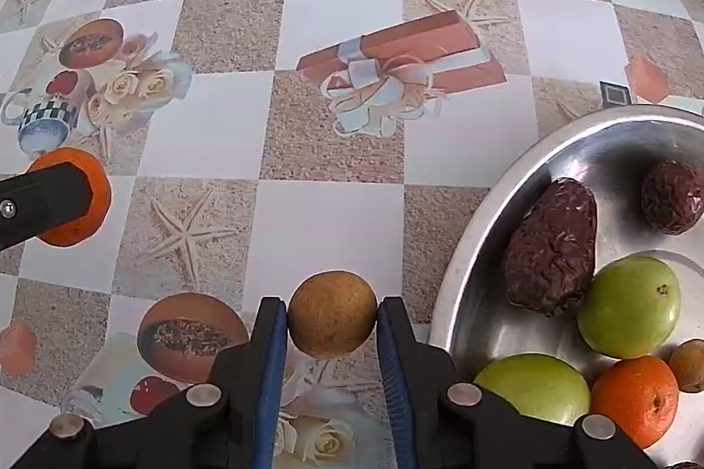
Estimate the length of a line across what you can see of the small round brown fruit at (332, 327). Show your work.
Physical size ≈ 2.4 cm
Opposite edges: (332, 271), (332, 358)
Size in the image = 358 - 271 = 87 px
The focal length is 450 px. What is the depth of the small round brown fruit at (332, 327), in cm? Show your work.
Distance = focal length * physical size / size in the image = 450 * 2.4 / 87 = 12.4 cm
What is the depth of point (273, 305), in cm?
11.3
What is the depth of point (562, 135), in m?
0.157
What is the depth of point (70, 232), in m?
0.123
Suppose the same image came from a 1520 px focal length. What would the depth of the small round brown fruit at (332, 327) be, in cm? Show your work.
Distance = focal length * physical size / size in the image = 1520 * 2.4 / 87 = 41.9 cm
